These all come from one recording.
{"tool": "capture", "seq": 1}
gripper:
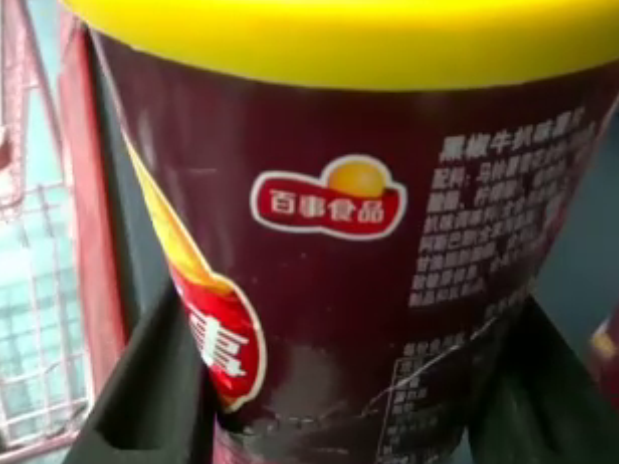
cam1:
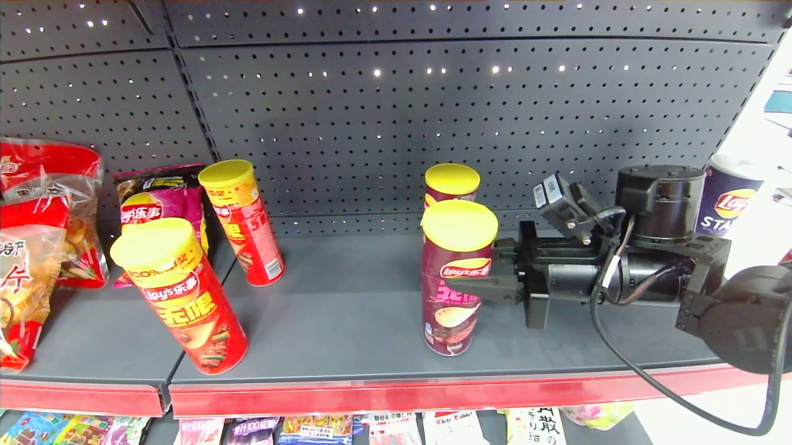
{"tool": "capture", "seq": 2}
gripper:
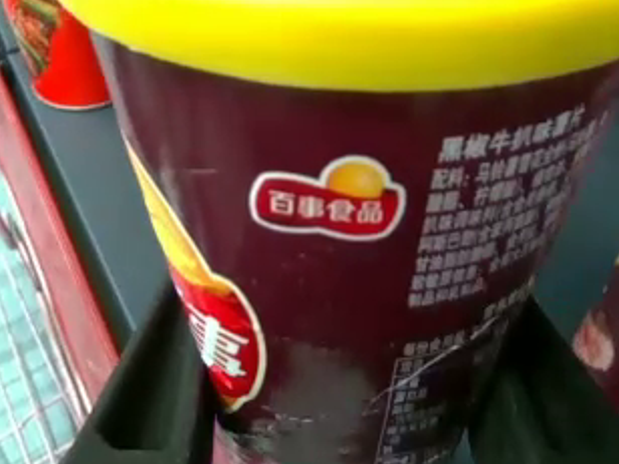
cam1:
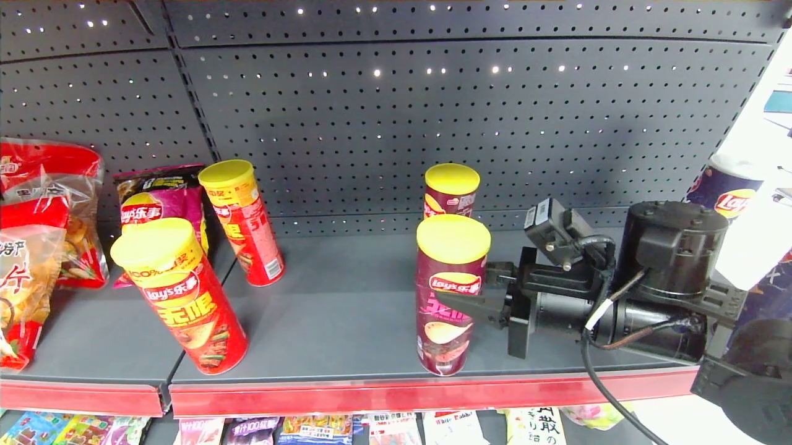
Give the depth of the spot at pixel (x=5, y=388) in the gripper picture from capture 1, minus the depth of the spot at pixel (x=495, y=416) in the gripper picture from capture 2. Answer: 45.1 in
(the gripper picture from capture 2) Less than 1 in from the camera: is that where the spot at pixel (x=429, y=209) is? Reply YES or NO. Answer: NO
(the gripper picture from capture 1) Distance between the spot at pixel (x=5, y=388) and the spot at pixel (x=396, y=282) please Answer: Approx. 53.4 in
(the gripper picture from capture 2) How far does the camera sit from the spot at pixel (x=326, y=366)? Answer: Approx. 3.0 in
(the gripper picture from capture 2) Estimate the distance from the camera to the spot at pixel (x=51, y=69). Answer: Approx. 14.4 in
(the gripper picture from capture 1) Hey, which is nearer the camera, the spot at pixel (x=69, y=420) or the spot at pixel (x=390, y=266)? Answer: The spot at pixel (x=390, y=266)
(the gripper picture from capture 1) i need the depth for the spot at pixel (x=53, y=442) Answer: Approx. 42.5 in
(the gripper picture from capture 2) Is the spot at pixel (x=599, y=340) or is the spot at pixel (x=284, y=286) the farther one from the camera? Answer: The spot at pixel (x=599, y=340)
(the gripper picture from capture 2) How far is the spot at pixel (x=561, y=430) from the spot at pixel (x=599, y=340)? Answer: Approx. 5.4 in
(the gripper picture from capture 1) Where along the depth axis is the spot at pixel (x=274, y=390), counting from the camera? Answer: Approx. 3.2 in
